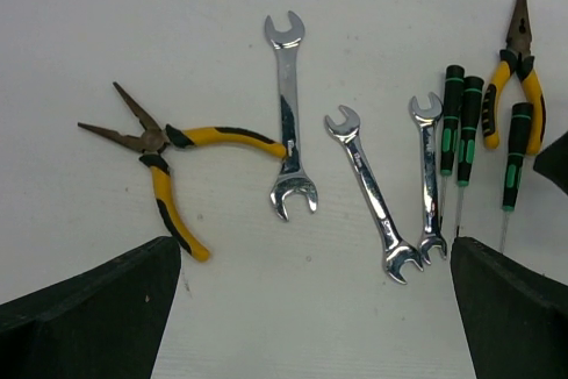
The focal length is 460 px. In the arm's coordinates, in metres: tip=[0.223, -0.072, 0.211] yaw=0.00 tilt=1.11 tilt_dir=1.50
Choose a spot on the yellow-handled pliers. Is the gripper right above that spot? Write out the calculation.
Yellow-handled pliers: at (157, 138)
Where the gripper would land: (286, 275)
Offset right in the picture: about -0.103 m
Offset up in the picture: about 0.103 m
Picture right, in the arm's axes = (cos(yaw), sin(yaw)) = (cos(0.00), sin(0.00)) = (1.000, 0.000)
Picture up, in the arm's axes = (-sin(yaw), cos(yaw)) = (0.000, 1.000)
Move = offset right * picture right + offset up * picture up = -0.103 * (1.000, 0.000) + 0.103 * (0.000, 1.000) = (-0.103, 0.103) m
Target = tip + move = (0.223, -0.072) + (-0.103, 0.103) = (0.120, 0.031) m
Length of the move = sqrt((-0.103)^2 + 0.103^2) = 0.146 m
Lined up (within 0.02 m)? 0.146 >= 0.02, so no
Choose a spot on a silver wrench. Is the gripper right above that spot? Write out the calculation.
Silver wrench: at (400, 254)
Where the gripper would land: (286, 275)
Offset right in the picture: about 0.093 m
Offset up in the picture: about 0.018 m
Picture right, in the arm's axes = (cos(yaw), sin(yaw)) = (cos(0.00), sin(0.00)) = (1.000, 0.000)
Picture up, in the arm's axes = (-sin(yaw), cos(yaw)) = (0.000, 1.000)
Move = offset right * picture right + offset up * picture up = 0.093 * (1.000, 0.000) + 0.018 * (0.000, 1.000) = (0.093, 0.018) m
Target = tip + move = (0.223, -0.072) + (0.093, 0.018) = (0.316, -0.054) m
Length of the move = sqrt(0.093^2 + 0.018^2) = 0.095 m
Lined up (within 0.02 m)? 0.095 >= 0.02, so no
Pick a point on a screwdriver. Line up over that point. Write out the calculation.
Screwdriver: at (520, 123)
Where the gripper would land: (286, 275)
Offset right in the picture: about 0.203 m
Offset up in the picture: about 0.132 m
Picture right, in the arm's axes = (cos(yaw), sin(yaw)) = (cos(0.00), sin(0.00)) = (1.000, 0.000)
Picture up, in the arm's axes = (-sin(yaw), cos(yaw)) = (0.000, 1.000)
Move = offset right * picture right + offset up * picture up = 0.203 * (1.000, 0.000) + 0.132 * (0.000, 1.000) = (0.203, 0.132) m
Target = tip + move = (0.223, -0.072) + (0.203, 0.132) = (0.426, 0.060) m
Length of the move = sqrt(0.203^2 + 0.132^2) = 0.242 m
Lined up before moving (within 0.02 m)? 0.242 >= 0.02, so no
